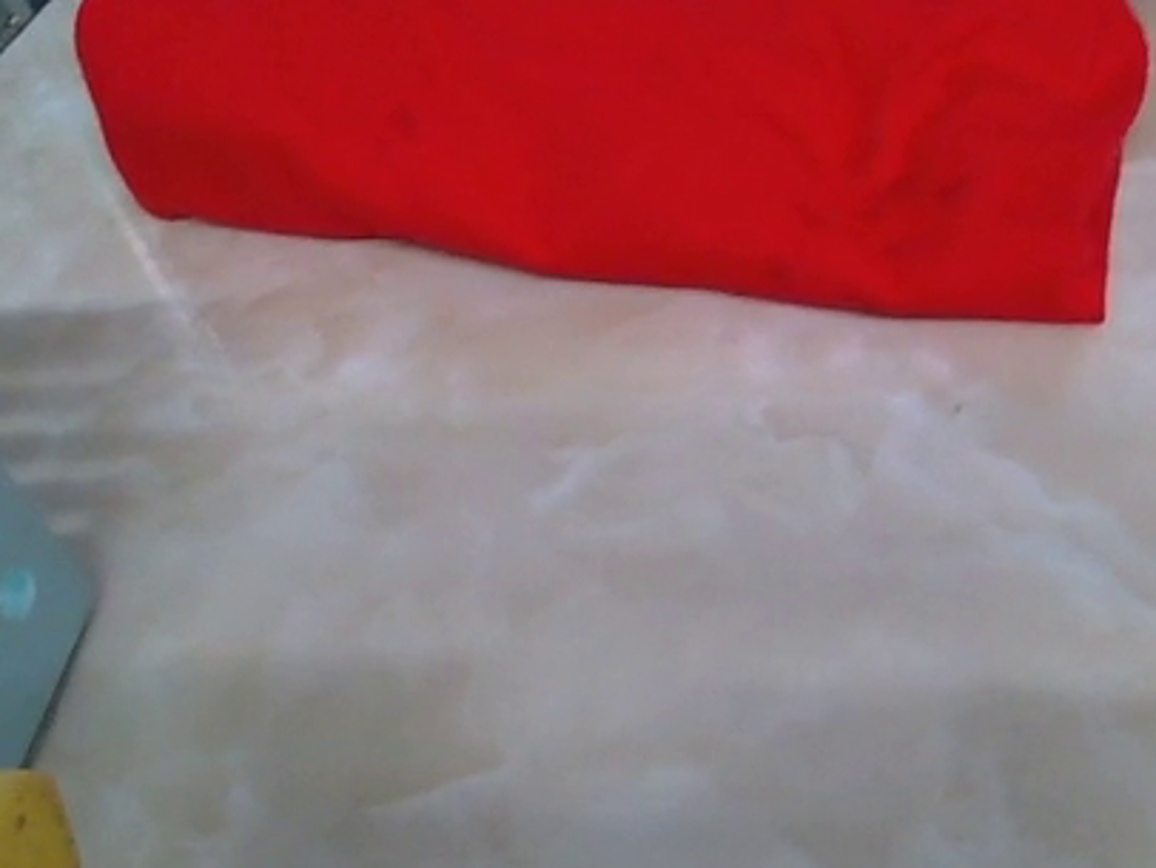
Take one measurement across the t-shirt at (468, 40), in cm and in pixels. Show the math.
Real span ≈ 23.3 cm
Opposite edges: (78, 25), (1144, 66)
Apparent span = √((1144 - 78)² + (66 - 25)²) = 1067 px
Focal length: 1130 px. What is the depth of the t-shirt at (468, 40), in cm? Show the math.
Depth = focal length × real span / apparent span = 1130 × 23.3 / 1067 = 24.7 cm
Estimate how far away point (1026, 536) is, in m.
0.183
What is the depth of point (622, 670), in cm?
17.8
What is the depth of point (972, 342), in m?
0.216
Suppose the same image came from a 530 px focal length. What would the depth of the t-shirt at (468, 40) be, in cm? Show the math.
Depth = focal length × real span / apparent span = 530 × 23.3 / 1067 = 11.6 cm
